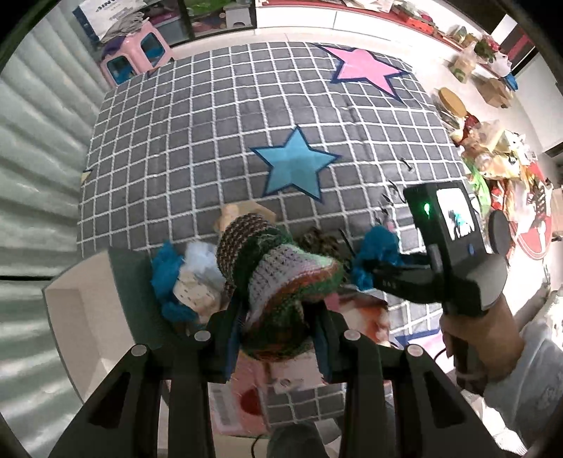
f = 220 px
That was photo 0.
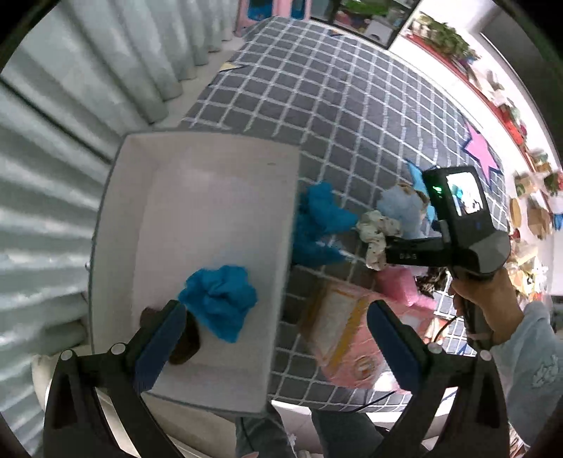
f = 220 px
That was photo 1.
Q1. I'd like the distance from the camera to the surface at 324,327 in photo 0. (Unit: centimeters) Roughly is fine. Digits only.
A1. 9

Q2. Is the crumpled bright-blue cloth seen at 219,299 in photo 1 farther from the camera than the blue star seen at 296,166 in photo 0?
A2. No

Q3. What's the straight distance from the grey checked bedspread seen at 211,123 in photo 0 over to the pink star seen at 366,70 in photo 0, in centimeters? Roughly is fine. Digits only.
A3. 39

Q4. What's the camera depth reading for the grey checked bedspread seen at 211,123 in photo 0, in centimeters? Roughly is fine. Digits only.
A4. 31

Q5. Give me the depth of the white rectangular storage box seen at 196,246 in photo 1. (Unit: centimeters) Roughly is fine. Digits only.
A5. 27

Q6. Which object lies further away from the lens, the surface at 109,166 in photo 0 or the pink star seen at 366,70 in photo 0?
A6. pink star seen at 366,70 in photo 0

